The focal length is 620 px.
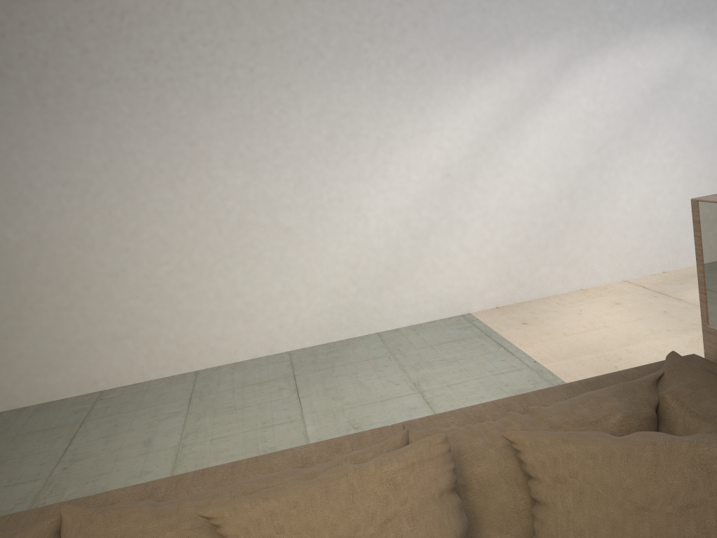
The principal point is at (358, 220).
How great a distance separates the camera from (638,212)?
4328 millimetres

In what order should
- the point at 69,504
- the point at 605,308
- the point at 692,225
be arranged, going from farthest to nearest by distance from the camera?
the point at 692,225, the point at 605,308, the point at 69,504

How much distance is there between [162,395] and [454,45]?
279cm

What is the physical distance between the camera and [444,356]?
137 inches

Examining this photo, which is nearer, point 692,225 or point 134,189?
point 134,189

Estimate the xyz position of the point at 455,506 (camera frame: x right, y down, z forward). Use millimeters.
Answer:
(171, 504, 1090)

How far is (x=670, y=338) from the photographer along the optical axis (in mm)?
3238

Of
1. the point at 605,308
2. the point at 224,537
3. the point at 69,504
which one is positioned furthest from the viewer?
the point at 605,308

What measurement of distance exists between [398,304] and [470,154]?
3.61ft

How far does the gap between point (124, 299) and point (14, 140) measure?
112 centimetres

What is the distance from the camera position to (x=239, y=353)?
13.0ft

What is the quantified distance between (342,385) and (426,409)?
0.59m

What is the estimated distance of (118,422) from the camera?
3289 millimetres

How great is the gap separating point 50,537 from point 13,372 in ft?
9.78

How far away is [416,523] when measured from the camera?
1049 millimetres

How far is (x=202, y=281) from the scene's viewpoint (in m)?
3.86

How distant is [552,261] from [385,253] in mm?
1180

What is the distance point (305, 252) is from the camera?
3.96m

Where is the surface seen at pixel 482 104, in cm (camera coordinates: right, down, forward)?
(81, -76, 405)

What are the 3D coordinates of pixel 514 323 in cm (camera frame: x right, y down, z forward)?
(97, 64, 383)

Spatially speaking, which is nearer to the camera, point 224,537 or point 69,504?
point 224,537

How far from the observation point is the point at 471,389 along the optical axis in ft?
9.84
